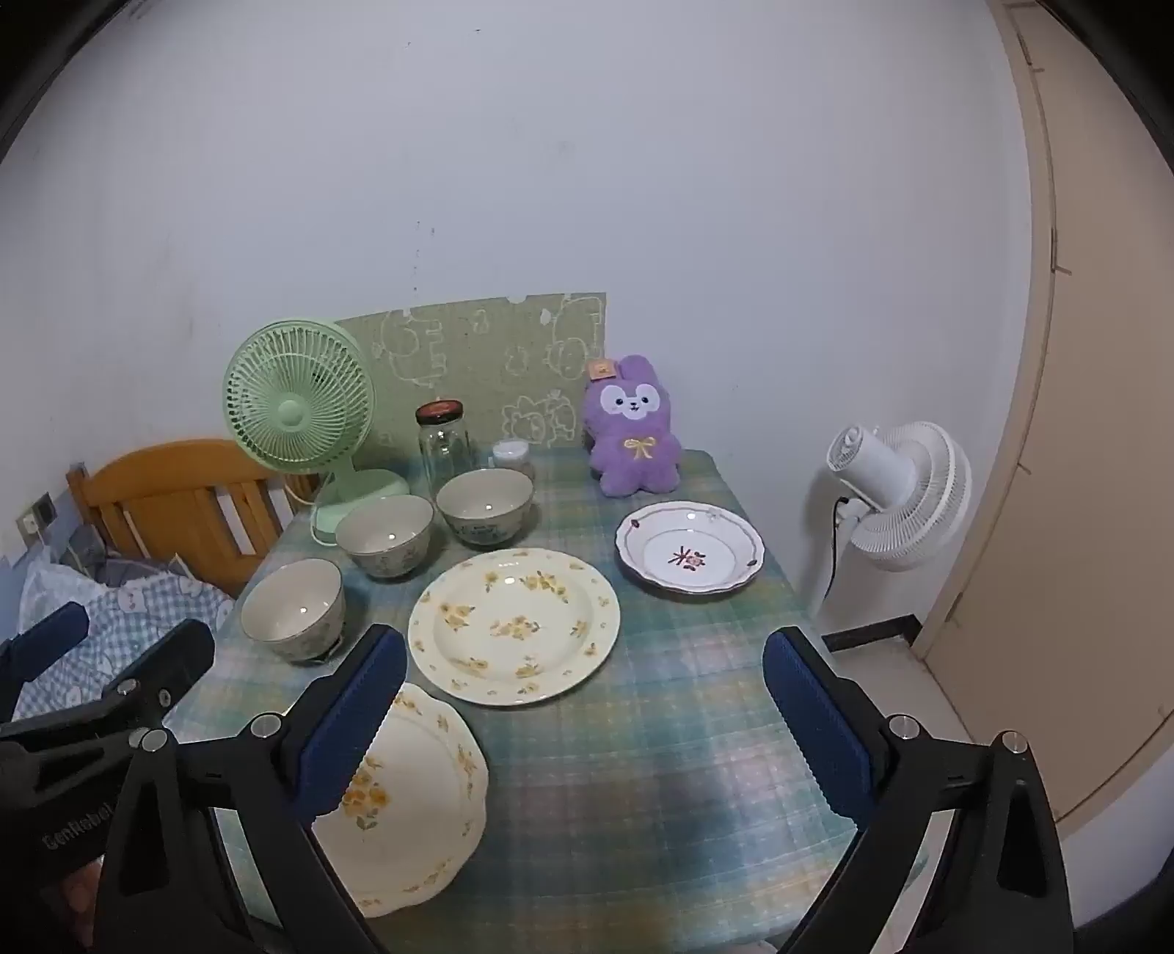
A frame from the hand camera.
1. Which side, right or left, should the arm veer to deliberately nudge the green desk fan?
left
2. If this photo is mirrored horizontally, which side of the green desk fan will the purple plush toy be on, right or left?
left
